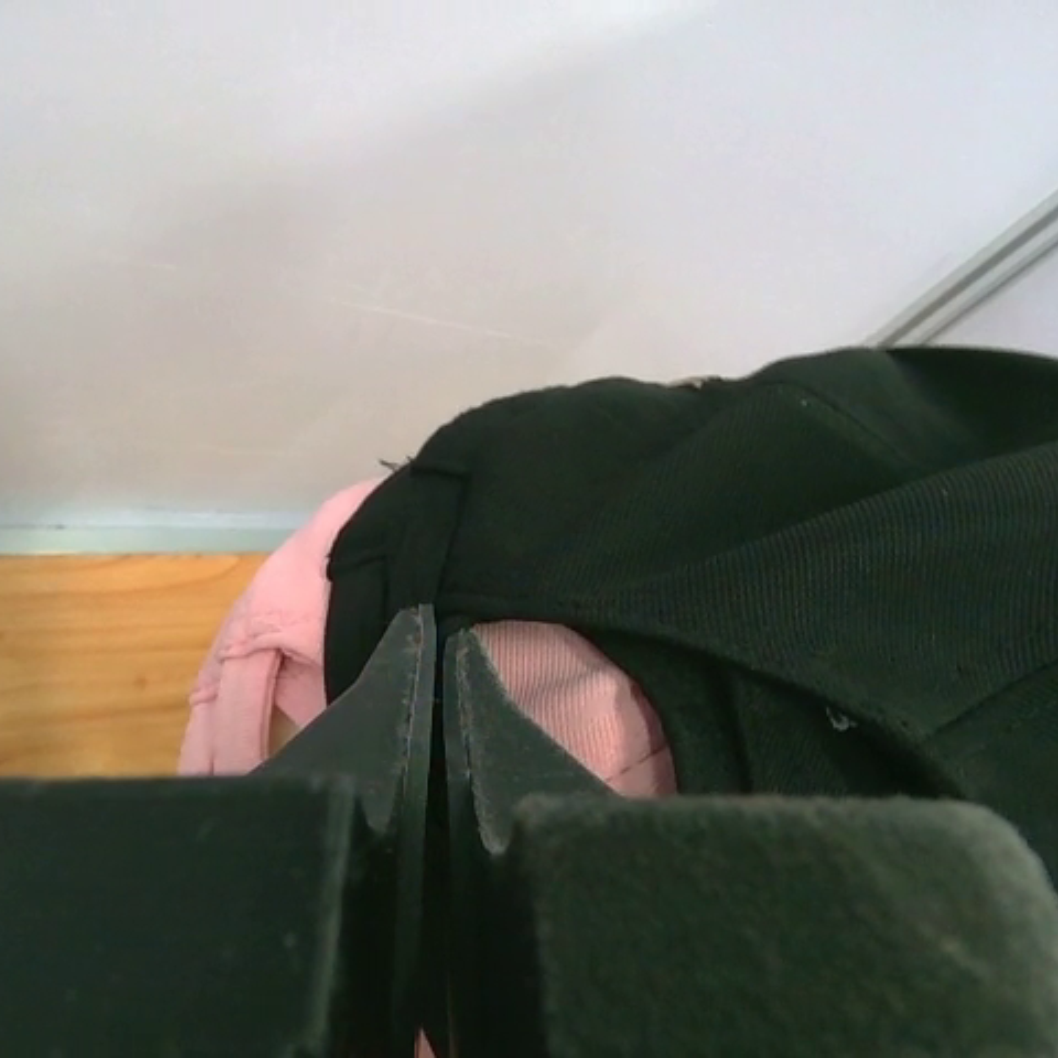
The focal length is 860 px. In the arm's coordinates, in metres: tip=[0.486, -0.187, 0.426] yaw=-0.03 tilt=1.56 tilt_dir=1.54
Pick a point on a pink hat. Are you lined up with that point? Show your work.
Pink hat: at (263, 662)
Where the gripper would land, going straight down: (4, 1017)
Error right in the picture ≈ -0.016 m (measured parallel to the ground, though from here the point appears right of the landing spot)
Error up in the picture ≈ 0.014 m
Picture right, in the arm's axes = (cos(yaw), sin(yaw)) = (cos(-0.03), sin(-0.03)) = (1.000, -0.030)
Picture up, in the arm's axes = (-sin(yaw), cos(yaw)) = (0.030, 1.000)
Move = error right × picture right + error up × picture up = -0.016 × (1.000, -0.030) + 0.014 × (0.030, 1.000) = (-0.016, 0.014) m
Target = tip + move = (0.486, -0.187) + (-0.016, 0.014) = (0.470, -0.173) m
Distance to move = √((-0.016)² + 0.014²) = 0.021 m
Lined up (within 0.02 m)? 0.021 ≥ 0.02, so no
